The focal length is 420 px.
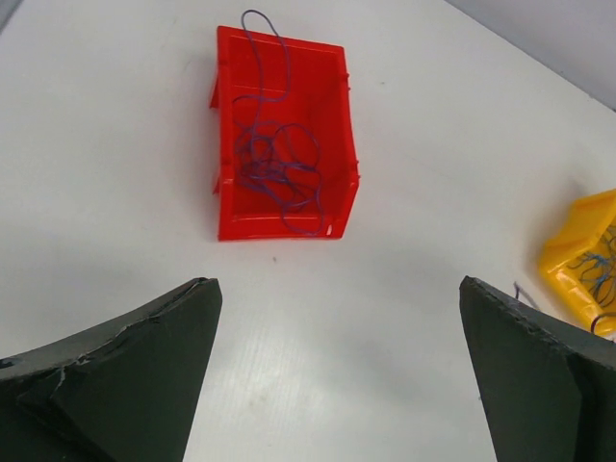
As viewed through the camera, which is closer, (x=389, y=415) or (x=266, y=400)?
(x=266, y=400)

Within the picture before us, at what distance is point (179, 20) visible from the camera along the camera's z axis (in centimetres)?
43.9

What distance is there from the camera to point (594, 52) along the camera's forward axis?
0.589 m

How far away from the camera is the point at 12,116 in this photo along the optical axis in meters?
0.374

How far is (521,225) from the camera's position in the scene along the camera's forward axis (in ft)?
1.724

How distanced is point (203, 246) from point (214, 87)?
0.165 metres

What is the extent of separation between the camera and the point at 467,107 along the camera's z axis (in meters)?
0.540

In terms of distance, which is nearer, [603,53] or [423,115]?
[423,115]

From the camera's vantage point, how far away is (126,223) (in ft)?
1.254

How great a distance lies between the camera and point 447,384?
0.444m

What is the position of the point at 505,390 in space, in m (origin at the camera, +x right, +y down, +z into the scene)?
(0.051, 0.041, 0.103)

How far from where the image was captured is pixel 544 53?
2.019 ft

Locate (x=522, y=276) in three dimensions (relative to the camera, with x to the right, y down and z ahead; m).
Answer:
(0.272, 0.058, 0.508)

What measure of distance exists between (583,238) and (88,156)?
0.535 m

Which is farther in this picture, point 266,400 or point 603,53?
point 603,53

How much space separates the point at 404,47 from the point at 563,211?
1.032ft

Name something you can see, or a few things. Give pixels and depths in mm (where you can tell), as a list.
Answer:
- yellow bin (576,242): 476 mm
- red bin (235,207)

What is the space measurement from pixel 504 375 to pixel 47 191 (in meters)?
0.385
